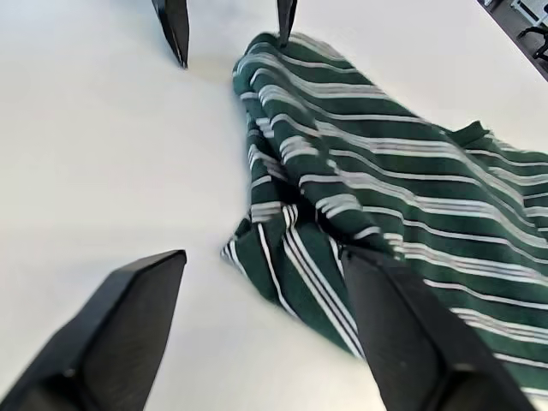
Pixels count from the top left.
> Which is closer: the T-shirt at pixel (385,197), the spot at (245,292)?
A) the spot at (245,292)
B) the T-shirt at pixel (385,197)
A) the spot at (245,292)
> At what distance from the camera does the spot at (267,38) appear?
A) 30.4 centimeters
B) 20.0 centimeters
B) 20.0 centimeters
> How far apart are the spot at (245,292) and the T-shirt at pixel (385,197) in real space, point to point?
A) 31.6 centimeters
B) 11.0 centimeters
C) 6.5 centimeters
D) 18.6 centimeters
B) 11.0 centimeters
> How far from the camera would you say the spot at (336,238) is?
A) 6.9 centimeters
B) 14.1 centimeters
B) 14.1 centimeters
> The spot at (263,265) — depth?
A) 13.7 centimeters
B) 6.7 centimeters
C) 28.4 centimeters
A) 13.7 centimeters
